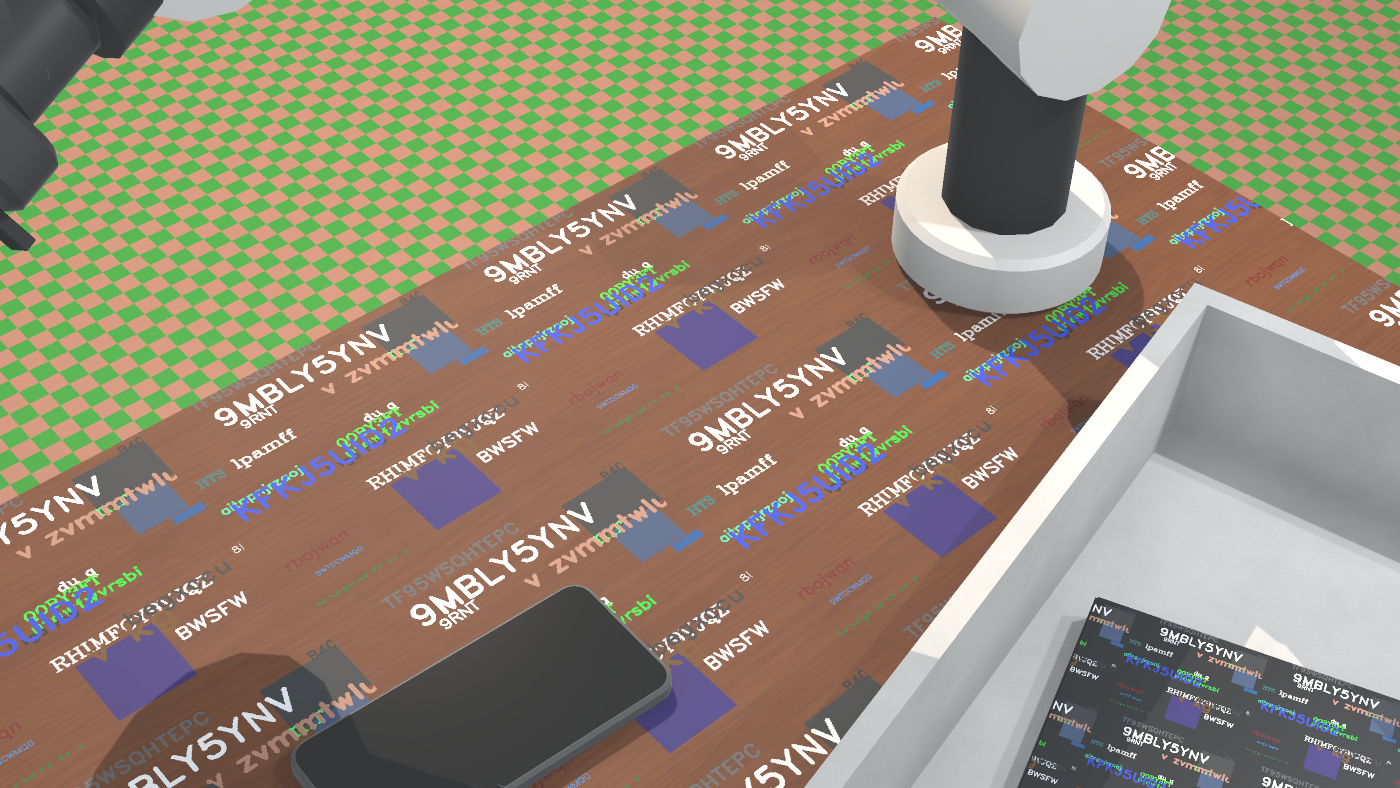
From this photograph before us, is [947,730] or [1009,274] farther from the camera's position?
[1009,274]

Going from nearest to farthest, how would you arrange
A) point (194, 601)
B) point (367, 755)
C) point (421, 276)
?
point (367, 755)
point (194, 601)
point (421, 276)

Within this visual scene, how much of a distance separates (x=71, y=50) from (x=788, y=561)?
35.7 centimetres

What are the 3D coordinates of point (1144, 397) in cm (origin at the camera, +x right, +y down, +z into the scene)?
(18.7, 0.1, 81.2)

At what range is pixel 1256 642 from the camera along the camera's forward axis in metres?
0.800

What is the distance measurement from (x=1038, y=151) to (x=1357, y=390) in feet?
0.605

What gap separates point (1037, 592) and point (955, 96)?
0.836ft

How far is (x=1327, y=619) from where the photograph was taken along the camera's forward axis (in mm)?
809

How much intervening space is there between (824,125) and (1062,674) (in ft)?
1.269

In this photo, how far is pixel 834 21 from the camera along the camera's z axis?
2227mm

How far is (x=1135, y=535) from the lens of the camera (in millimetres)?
841

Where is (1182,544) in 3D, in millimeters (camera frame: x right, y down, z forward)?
(210, 65, 838)

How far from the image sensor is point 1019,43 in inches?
32.65

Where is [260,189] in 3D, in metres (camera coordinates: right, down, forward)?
(-0.454, -0.211, 1.990)

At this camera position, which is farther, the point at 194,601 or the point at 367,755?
the point at 194,601

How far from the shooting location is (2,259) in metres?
1.905

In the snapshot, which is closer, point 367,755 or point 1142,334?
point 367,755

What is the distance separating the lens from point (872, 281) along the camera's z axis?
3.168 ft

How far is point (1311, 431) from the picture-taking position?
2.788 ft

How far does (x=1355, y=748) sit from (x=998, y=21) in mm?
337

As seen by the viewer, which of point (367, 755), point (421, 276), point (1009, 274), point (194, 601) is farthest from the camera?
point (421, 276)

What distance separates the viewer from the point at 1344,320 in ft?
3.114

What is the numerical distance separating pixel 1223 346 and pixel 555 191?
48.02 inches
